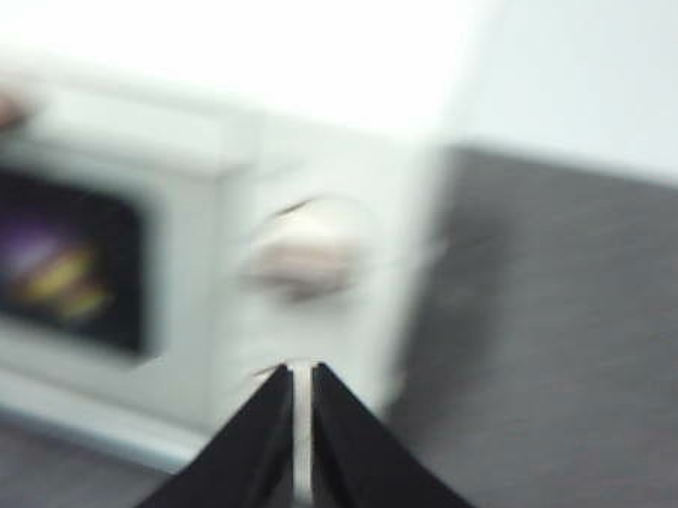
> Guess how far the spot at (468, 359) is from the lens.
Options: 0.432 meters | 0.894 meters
0.432 meters
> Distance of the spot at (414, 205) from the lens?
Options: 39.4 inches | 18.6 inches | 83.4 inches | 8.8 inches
8.8 inches
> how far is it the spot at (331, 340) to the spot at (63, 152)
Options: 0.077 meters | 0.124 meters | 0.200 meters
0.124 meters
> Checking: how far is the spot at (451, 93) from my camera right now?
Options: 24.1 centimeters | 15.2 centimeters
24.1 centimeters
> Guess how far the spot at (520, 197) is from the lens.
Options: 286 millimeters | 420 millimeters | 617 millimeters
617 millimeters
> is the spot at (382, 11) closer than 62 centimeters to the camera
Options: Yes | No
Yes
